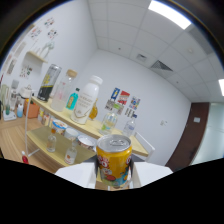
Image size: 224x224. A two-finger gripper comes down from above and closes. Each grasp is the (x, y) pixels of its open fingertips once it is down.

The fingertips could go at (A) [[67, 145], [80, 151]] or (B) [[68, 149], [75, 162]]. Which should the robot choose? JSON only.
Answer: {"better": "A", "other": "finger_hits_object"}

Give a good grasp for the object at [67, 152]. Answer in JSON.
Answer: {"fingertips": [[67, 144], [80, 152]]}

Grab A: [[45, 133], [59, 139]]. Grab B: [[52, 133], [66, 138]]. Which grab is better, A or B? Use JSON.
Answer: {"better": "A", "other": "slips"}

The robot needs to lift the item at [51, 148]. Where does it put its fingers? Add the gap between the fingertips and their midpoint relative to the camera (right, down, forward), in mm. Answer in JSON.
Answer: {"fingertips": [[46, 134], [58, 139]], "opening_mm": 54, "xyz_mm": [-217, 88, 254]}

